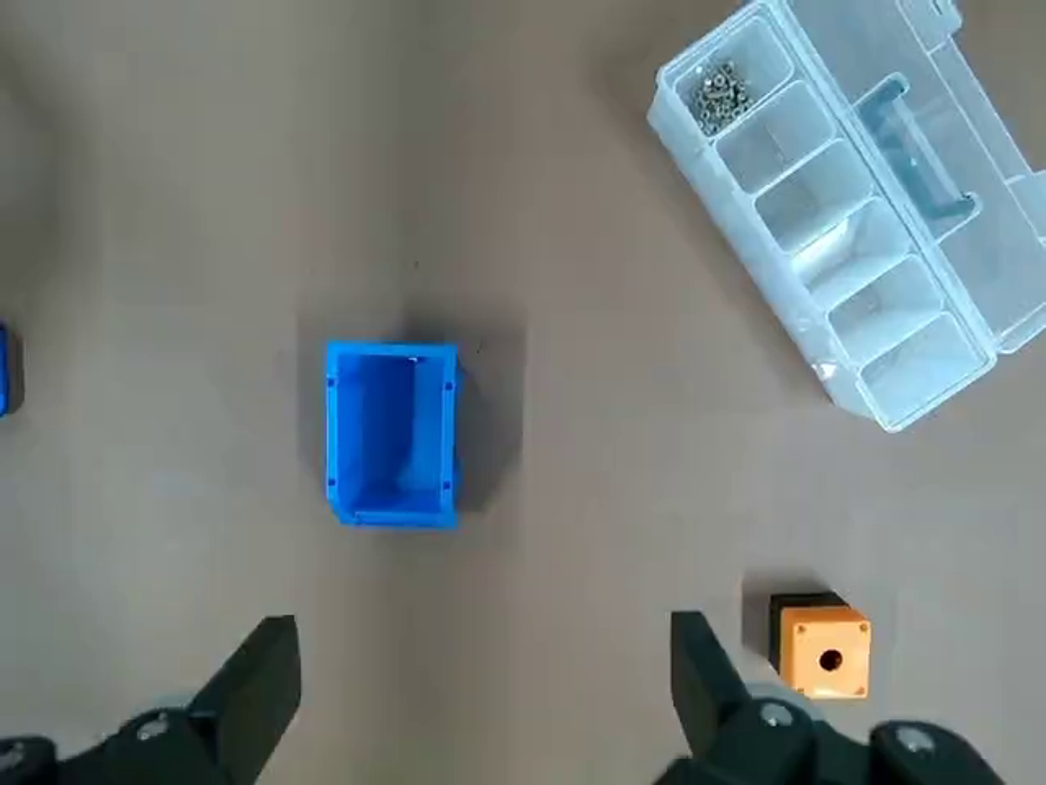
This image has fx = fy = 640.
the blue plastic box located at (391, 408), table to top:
8.2 cm
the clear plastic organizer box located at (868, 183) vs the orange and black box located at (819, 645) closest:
the clear plastic organizer box
